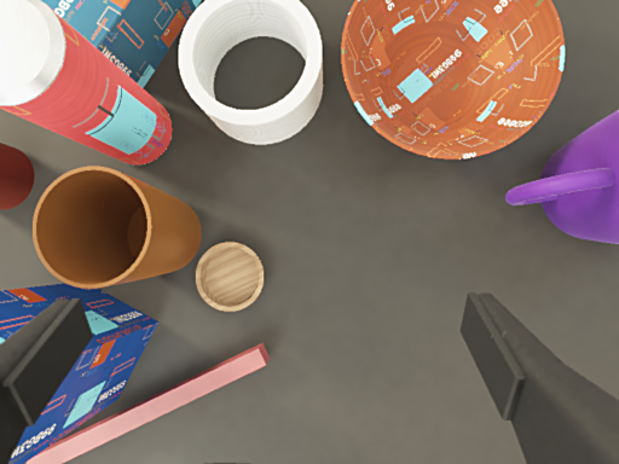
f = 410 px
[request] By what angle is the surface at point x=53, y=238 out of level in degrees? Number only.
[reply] 89
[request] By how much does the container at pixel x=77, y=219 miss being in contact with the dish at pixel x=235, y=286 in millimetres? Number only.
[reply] 7
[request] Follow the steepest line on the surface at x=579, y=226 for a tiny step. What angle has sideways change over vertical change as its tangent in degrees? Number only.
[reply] 6
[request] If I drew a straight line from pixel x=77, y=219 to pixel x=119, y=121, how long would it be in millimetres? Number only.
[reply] 66
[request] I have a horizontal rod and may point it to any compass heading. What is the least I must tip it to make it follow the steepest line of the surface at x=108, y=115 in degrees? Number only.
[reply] 90
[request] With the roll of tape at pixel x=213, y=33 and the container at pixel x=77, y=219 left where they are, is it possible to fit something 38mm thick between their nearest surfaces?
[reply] Yes.
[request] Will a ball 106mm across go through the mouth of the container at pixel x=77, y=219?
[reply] No.
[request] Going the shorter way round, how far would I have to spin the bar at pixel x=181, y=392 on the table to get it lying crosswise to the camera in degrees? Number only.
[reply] 26
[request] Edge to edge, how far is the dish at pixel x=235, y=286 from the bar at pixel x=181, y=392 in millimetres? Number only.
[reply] 30
